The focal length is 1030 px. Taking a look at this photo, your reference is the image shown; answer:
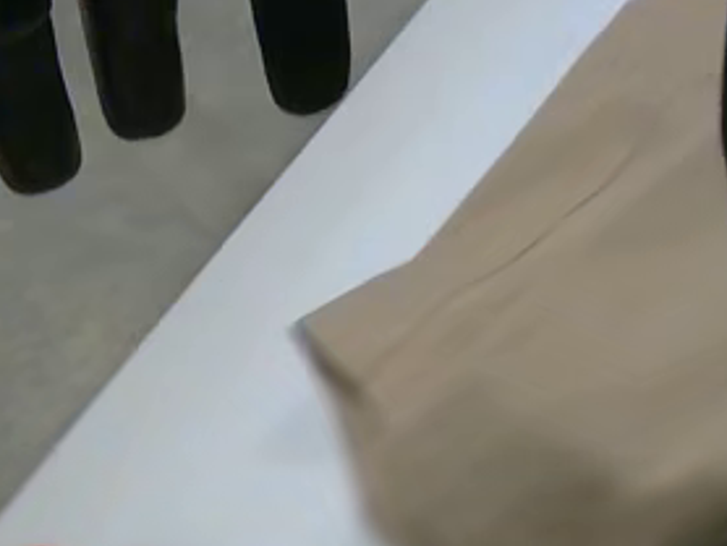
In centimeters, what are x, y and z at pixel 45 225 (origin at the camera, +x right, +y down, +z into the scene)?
(-20.9, -3.0, 67.6)

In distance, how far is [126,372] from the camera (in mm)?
684

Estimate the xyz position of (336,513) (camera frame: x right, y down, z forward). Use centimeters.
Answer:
(-1.0, 8.8, 36.7)

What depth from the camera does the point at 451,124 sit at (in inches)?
22.19

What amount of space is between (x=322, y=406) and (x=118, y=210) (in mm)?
317

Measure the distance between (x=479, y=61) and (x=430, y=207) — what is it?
137mm

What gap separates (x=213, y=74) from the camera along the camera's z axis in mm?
725

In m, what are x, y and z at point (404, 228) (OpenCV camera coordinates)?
(0.019, -0.020, 0.510)

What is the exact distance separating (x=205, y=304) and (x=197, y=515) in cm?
23.7

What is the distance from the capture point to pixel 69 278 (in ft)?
2.25

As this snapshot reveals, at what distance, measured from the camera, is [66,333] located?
0.69 m

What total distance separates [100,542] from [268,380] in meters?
0.12

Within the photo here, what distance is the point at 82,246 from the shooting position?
688 mm

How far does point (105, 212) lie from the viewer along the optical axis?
69.4 centimetres

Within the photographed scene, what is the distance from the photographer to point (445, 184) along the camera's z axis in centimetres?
51.0

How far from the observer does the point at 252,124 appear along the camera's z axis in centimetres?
74.0
